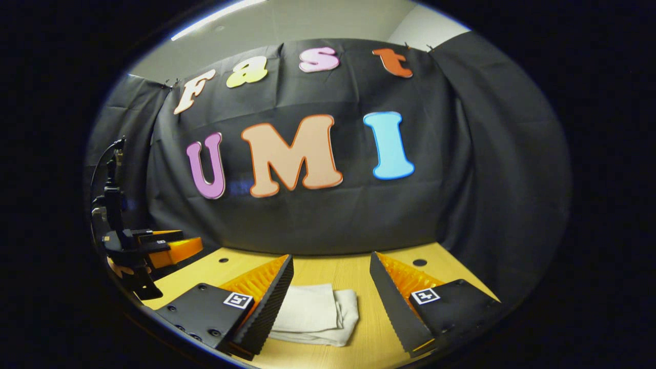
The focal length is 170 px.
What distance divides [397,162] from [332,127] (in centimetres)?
29.0

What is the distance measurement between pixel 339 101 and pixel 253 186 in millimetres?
525

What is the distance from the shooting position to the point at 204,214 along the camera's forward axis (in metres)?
0.638

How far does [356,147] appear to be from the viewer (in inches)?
23.11

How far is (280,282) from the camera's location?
98 mm

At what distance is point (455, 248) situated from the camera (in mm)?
567

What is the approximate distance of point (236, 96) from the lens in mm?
539

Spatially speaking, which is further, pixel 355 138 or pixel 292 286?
pixel 355 138

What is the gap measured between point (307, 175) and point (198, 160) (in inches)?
20.85

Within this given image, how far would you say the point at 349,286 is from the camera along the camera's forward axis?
426mm

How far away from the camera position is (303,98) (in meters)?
0.569

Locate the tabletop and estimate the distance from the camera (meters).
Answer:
(359, 273), 0.492 meters

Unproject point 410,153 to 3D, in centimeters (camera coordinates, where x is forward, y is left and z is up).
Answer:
(57.2, -32.0, 15.6)

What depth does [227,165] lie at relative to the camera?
59.7 centimetres

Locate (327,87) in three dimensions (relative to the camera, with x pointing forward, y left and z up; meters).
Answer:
(0.570, 0.005, 0.483)

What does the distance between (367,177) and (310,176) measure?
21.1 cm

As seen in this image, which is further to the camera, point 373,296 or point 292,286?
point 292,286

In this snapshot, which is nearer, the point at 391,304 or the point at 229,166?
the point at 391,304
